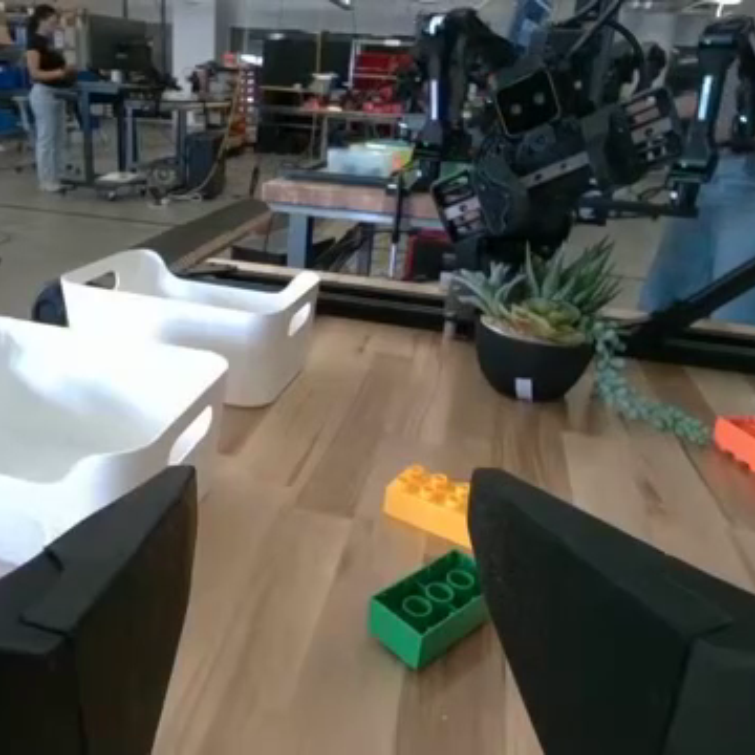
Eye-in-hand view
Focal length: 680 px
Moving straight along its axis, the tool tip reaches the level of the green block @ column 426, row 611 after 16.1 cm.
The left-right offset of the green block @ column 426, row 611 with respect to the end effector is 5.5 cm right.
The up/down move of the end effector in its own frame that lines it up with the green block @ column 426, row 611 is 14.9 cm down.
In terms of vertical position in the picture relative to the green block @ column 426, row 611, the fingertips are further up.
